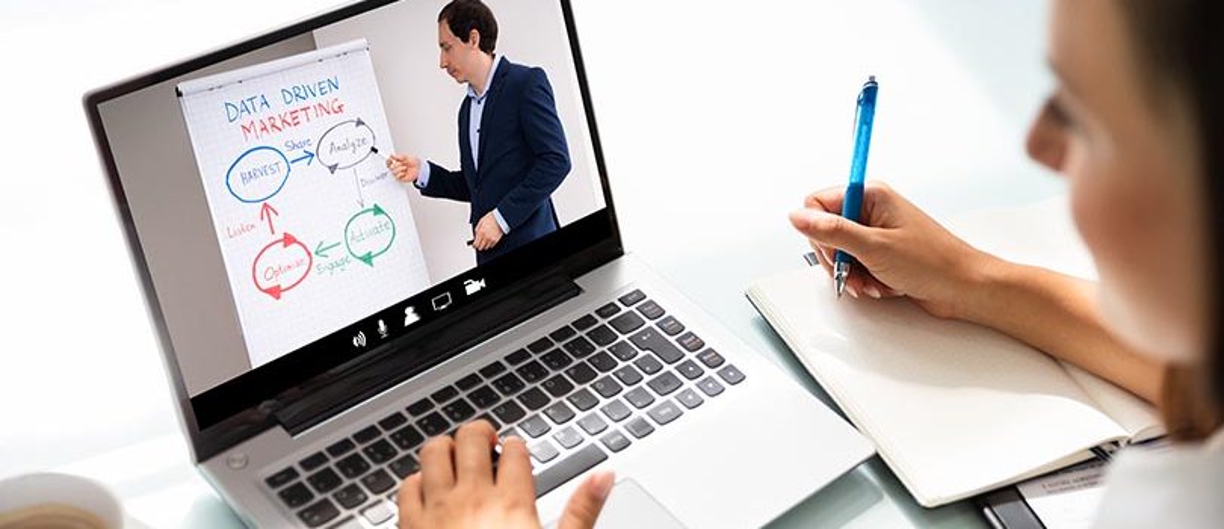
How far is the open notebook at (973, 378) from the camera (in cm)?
86.8
